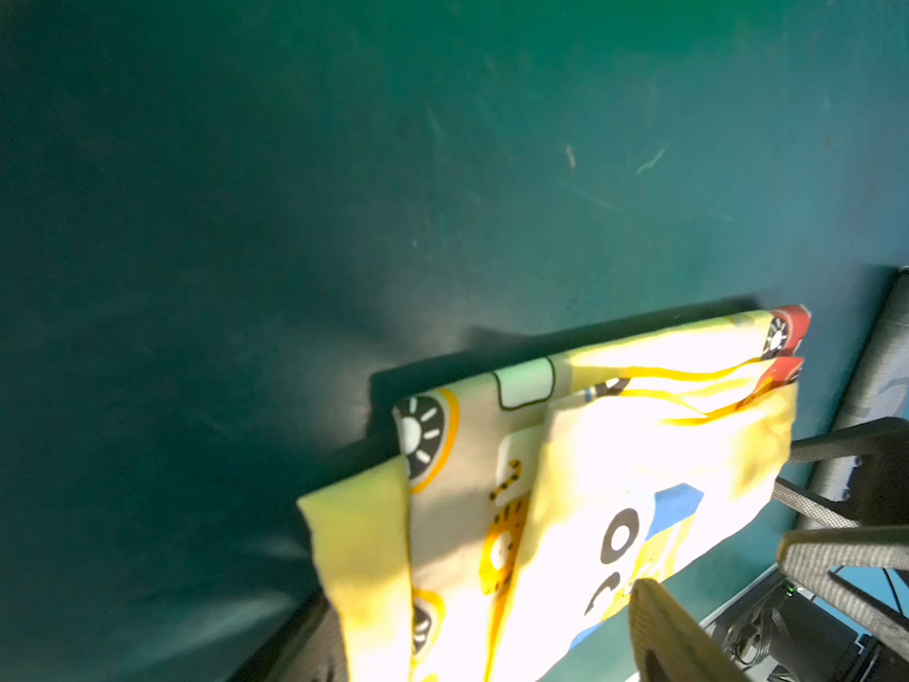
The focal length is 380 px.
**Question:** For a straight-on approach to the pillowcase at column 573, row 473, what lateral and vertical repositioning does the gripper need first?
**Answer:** right 0.022 m, up 0.011 m

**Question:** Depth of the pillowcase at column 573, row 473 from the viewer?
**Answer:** 0.107 m

